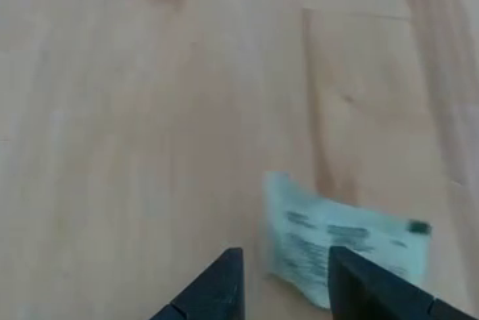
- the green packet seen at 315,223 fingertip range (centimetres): 3
